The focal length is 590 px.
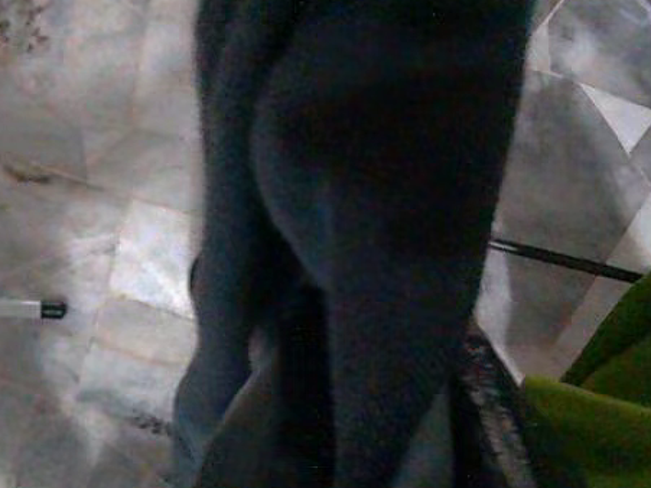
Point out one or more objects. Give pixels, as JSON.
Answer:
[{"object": "black cloth", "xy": [361, 221]}]

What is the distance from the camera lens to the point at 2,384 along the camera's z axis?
2.421ft

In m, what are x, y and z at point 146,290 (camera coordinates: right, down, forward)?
(-0.241, 0.064, 0.787)

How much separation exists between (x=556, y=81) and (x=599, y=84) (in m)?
0.07

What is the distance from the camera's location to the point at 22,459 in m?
0.70

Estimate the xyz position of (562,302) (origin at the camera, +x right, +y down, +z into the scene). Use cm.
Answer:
(32.1, 8.0, 79.7)

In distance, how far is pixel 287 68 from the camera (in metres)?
0.06

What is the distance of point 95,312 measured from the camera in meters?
0.78

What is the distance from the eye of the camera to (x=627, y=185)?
0.85m

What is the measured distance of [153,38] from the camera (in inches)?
36.84

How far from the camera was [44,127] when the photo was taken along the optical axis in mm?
873

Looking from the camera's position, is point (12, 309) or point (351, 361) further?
point (12, 309)

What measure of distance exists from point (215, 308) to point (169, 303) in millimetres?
719

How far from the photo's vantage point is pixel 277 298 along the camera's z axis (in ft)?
0.28

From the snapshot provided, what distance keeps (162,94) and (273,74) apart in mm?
893

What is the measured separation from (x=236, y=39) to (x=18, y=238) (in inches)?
33.65

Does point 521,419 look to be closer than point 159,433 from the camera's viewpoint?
Yes

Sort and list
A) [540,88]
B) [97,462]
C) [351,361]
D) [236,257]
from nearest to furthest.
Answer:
1. [351,361]
2. [236,257]
3. [97,462]
4. [540,88]
